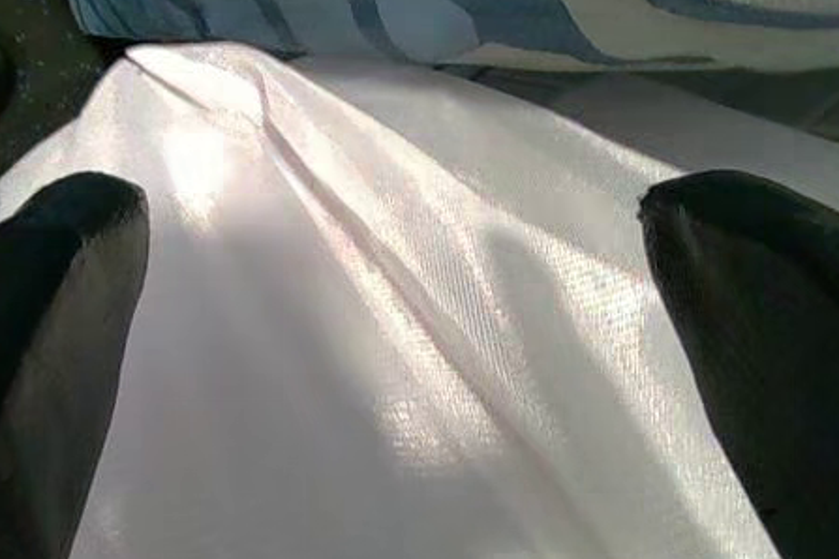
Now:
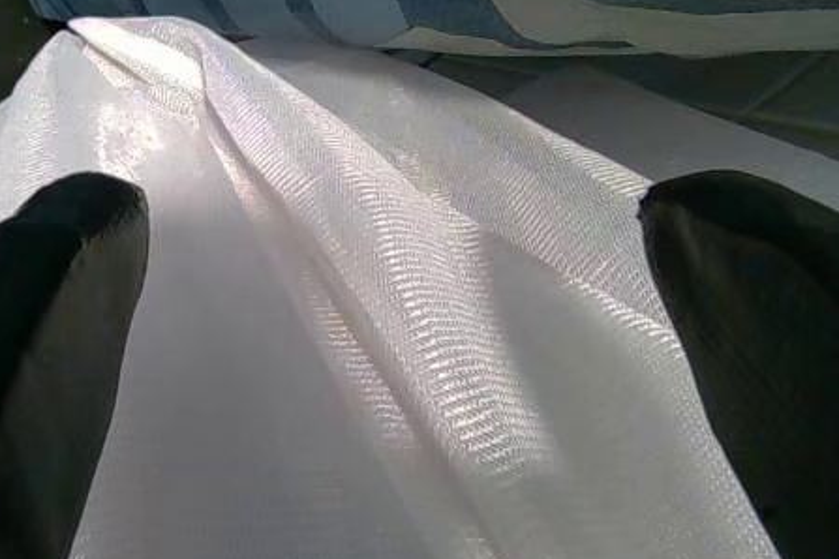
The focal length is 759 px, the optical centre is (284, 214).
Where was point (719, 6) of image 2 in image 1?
[817, 22]
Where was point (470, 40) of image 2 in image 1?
[543, 56]
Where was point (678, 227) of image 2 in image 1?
on the gripper
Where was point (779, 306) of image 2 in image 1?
on the gripper
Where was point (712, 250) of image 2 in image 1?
on the gripper
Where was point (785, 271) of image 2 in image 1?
on the gripper
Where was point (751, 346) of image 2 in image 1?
on the gripper
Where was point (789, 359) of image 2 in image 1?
on the gripper
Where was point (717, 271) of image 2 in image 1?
on the gripper
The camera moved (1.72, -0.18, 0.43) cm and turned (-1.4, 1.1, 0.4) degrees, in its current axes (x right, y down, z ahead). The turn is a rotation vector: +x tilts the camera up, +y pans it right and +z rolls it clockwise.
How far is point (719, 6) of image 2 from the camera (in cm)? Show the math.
Match in image 1: (817, 22)
Lens distortion: small
Without the rotation = (817, 22) rotated by (1.4, -1.1, -0.4) degrees = (797, 1)
Parallax in x = 797 − 719 = 78 px
Pixels from centre = 797 − 284 = 513 px
Depth = (focal length × move right − pixels from centre × move ahead) ÷ parallax = (759 × 1.72 − 513 × 0.43) ÷ 78 = (1305.48 − 220.59) ÷ 78 = 1084.89 ÷ 78 = 13.9 cm
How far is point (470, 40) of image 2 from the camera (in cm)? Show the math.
Match in image 1: (543, 56)
Lens distortion: small
Without the rotation = (543, 56) rotated by (1.4, -1.1, -0.4) degrees = (527, 36)
Parallax in x = 527 − 470 = 57 px
Pixels from centre = 527 − 284 = 243 px
Depth = (focal length × move right − pixels from centre × move ahead) ÷ parallax = (759 × 1.72 − 243 × 0.43) ÷ 57 = (1305.48 − 104.49) ÷ 57 = 1200.99 ÷ 57 = 21.1 cm
